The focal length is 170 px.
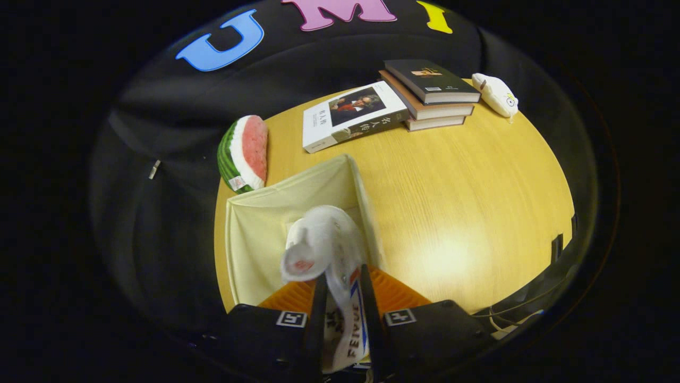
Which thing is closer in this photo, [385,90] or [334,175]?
[334,175]

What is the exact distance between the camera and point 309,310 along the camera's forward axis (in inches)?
2.92

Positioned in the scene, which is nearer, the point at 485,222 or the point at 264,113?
the point at 485,222

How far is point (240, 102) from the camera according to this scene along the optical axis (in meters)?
0.49

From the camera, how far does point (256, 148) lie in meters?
0.41

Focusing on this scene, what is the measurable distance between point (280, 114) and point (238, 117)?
0.20m

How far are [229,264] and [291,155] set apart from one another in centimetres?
35.3

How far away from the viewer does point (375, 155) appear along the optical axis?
1.255ft

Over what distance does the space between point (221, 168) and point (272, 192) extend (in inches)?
11.92

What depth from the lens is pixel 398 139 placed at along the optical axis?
15.05 inches

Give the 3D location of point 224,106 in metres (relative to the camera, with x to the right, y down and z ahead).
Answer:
(-0.475, -0.414, 0.470)

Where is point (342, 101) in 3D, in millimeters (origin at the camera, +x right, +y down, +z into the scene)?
(-8, -297, 404)

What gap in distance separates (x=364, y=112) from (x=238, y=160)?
334 millimetres

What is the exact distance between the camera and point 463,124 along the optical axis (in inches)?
13.61

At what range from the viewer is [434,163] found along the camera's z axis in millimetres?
337

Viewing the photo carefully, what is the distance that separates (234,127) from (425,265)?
0.60 metres

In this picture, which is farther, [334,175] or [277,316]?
[334,175]

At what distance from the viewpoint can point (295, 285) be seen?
0.11m

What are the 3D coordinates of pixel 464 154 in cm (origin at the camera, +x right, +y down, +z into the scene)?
(27.4, -11.5, 32.1)

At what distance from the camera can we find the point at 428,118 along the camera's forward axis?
1.076 ft

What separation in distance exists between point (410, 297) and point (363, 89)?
515mm

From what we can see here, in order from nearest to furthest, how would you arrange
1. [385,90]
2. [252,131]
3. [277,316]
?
[277,316], [385,90], [252,131]

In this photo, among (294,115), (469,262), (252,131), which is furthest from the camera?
(294,115)
